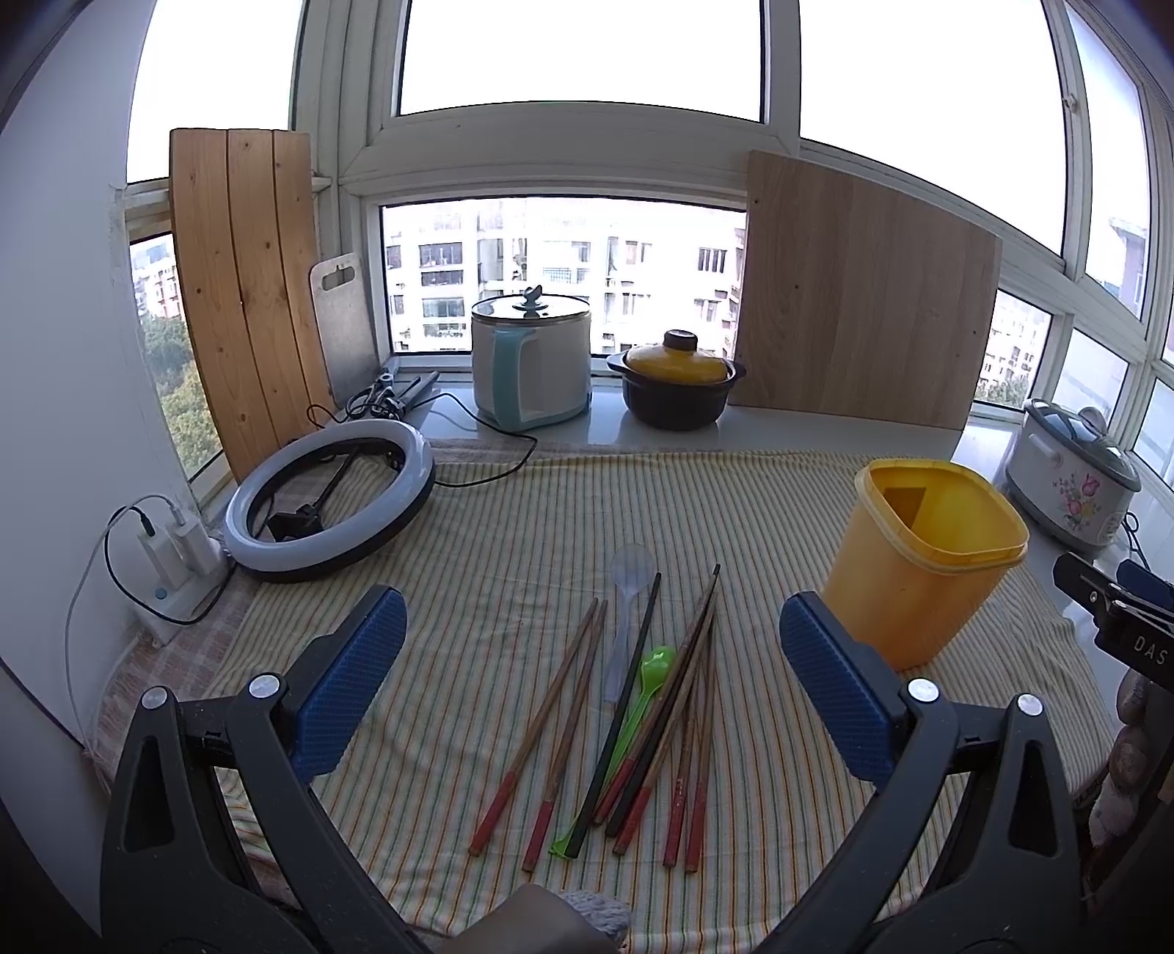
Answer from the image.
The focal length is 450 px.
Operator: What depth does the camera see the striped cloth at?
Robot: The striped cloth sits 42.4 centimetres from the camera.
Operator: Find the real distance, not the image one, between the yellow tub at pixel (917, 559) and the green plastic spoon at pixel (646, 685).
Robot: A straight line from the yellow tub to the green plastic spoon would be 19.5 centimetres long.
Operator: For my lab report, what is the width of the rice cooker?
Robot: The rice cooker is roughly 15.9 centimetres across.
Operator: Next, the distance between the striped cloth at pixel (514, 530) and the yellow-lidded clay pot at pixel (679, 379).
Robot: A string stretched from the striped cloth to the yellow-lidded clay pot would measure 29.8 centimetres.
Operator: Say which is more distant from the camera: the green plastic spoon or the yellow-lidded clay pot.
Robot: Comparing the green plastic spoon with the yellow-lidded clay pot, the object at greater depth is the yellow-lidded clay pot.
